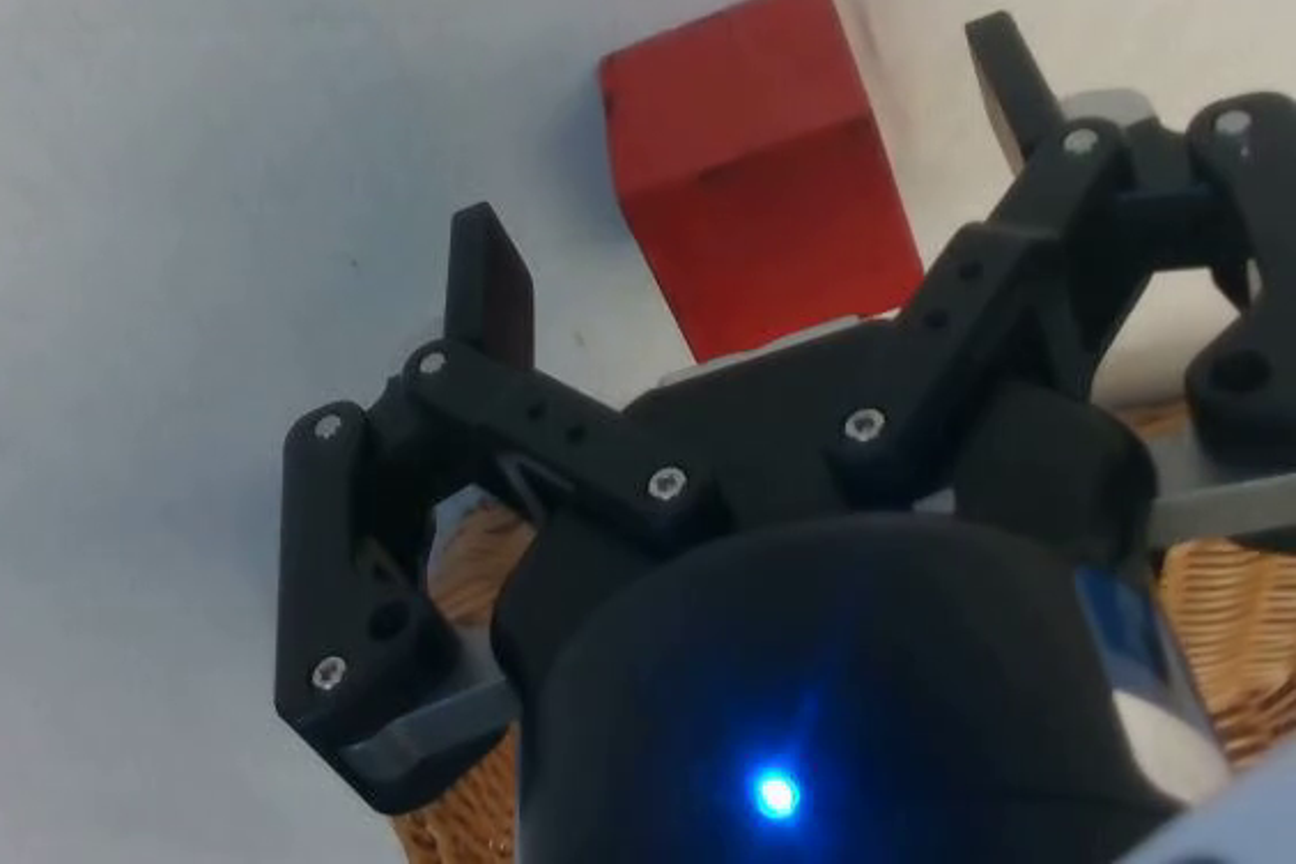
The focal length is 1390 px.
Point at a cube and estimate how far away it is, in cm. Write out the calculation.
Position in the image: (759, 187)
Opposite edges: (623, 218), (878, 133)
Apparent size = √((878 - 623)² + (218 - 133)²) = 269 px
Actual size ≈ 4.7 cm
Distance from the camera = focal length · actual size / apparent size = 1390 · 4.7 / 269 = 24.3 cm
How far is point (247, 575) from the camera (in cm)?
39.9
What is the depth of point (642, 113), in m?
0.269
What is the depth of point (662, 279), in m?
0.266
